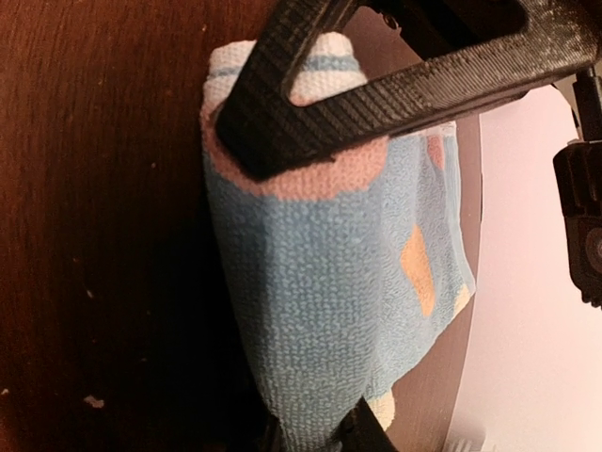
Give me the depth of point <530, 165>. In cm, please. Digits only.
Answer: 41.9
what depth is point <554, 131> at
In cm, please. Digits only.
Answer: 38.8
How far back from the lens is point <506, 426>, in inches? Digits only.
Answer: 17.5
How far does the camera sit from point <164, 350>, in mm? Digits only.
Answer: 64
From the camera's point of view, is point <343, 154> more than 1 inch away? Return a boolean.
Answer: true
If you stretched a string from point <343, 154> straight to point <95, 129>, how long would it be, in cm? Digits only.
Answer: 4.9
